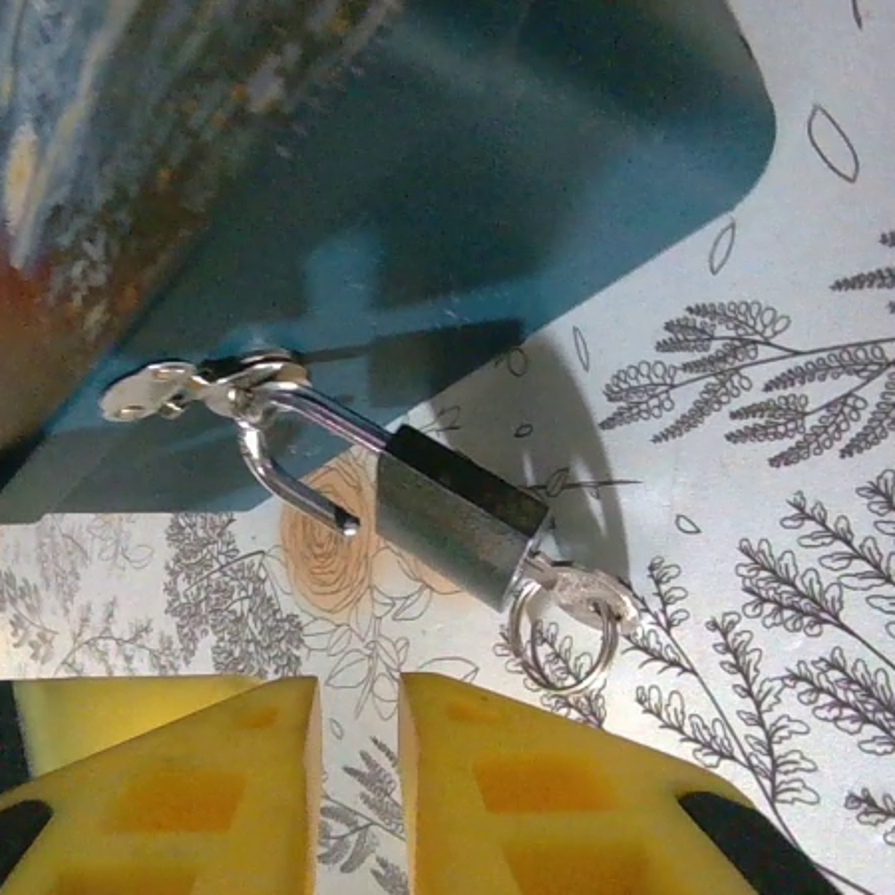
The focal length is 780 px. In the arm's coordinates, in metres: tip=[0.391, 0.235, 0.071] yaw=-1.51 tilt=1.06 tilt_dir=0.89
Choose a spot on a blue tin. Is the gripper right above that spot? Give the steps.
Blue tin: pixel (504, 120)
Spot straight below the gripper: (630, 670)
Error right in the image ≈ 0.026 m (measured parallel to the ground, though from here the point appears left of the landing spot)
Error up in the image ≈ 0.066 m
Image right, in the arm's axes = (cos(yaw), sin(yaw)) = (cos(-1.51), sin(-1.51)) = (0.061, -0.998)
Image up, in the arm's axes = (-sin(yaw), cos(yaw)) = (0.998, 0.061)
Move = error right × image right + error up × image up = 0.026 × (0.061, -0.998) + 0.066 × (0.998, 0.061) = (0.067, -0.022) m
New position = tip + move = (0.391, 0.235) + (0.067, -0.022) = (0.458, 0.213) m
Length of the move = √(0.067² + (-0.022)²) = 0.071 m
Lined up (within 0.02 m)? 0.071 ≥ 0.02, so no
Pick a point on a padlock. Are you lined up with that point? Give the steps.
Padlock: pixel (460, 514)
Spot straight below the gripper: (630, 670)
Error right in the image ≈ -0.013 m
Error up in the image ≈ 0.025 m
Image right, in the arm's axes = (cos(yaw), sin(yaw)) = (cos(-1.51), sin(-1.51)) = (0.061, -0.998)
Image up, in the arm's axes = (-sin(yaw), cos(yaw)) = (0.998, 0.061)
Move = error right × image right + error up × image up = -0.013 × (0.061, -0.998) + 0.025 × (0.998, 0.061) = (0.024, 0.014) m
New position = tip + move = (0.391, 0.235) + (0.024, 0.014) = (0.415, 0.249) m
Length of the move = √(0.024² + 0.014²) = 0.028 m
Lined up (within 0.02 m)? 0.028 ≥ 0.02, so no
